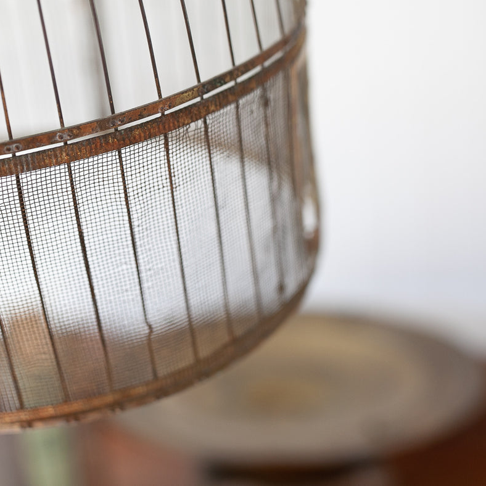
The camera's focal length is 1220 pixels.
depth of the blurred round tray located at [321, 398] relative to point [116, 207], how much more -> 55.8 cm
what is distance of the vertical wire bar located at [89, 280] to the camera -> 50.8 cm
How long would a straight line from the blurred round tray located at [321, 398] to the vertical wire bar located at [89, 280] be? -> 60.4 cm
what is distance of point [45, 239] to the camera -> 49.5 cm
Camera distance of point [214, 334]? -> 54.5 cm
